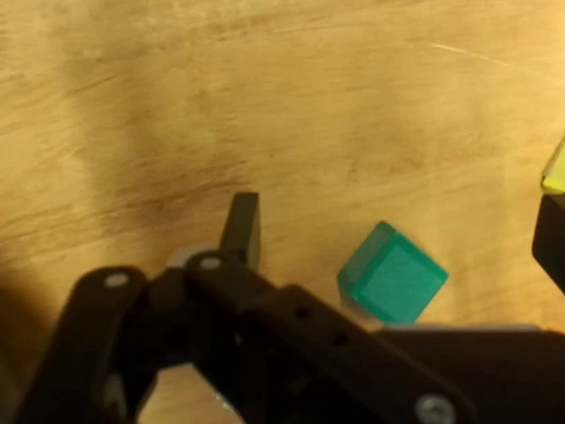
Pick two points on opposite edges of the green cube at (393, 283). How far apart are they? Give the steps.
Real span ≈ 3.7 cm
Edges: (353, 252), (425, 308)
Span in the image = √((425 - 353)² + (308 - 252)²) = 91 px
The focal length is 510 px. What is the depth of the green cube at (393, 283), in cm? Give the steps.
Depth = focal length × real span / span in the image = 510 × 3.7 / 91 = 20.7 cm
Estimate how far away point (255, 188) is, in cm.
21.9
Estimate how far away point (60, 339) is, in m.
0.089
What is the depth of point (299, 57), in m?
0.217
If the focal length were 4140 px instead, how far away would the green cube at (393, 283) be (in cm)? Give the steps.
Depth = focal length × real span / span in the image = 4140 × 3.7 / 91 = 168.3 cm
